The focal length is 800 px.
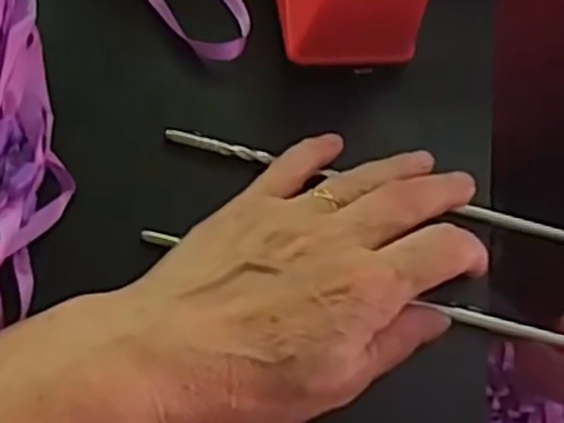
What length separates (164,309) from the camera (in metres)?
0.285

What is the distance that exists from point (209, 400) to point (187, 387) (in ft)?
0.033

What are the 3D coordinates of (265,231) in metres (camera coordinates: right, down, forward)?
(-0.007, 0.007, 0.314)

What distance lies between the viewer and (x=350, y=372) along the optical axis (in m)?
0.302

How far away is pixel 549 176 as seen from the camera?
74.0cm

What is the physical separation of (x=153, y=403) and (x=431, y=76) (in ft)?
0.748

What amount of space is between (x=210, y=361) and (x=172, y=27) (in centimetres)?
18.2

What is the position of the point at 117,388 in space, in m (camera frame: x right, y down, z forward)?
(-0.053, 0.057, 0.260)

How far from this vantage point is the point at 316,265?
30.3cm

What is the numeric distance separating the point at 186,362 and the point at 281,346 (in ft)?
0.113

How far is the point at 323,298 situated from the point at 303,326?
1.3cm

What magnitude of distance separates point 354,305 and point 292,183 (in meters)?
0.065

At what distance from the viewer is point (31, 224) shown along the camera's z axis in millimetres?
315

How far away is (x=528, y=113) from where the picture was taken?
71.6cm

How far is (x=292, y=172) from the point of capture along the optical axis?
346mm

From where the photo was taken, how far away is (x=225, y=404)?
281 mm

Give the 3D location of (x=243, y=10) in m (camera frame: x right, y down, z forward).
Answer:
(-0.019, -0.101, 0.393)

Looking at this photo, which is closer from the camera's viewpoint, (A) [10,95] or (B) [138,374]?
(B) [138,374]

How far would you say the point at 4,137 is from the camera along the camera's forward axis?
1.032 feet
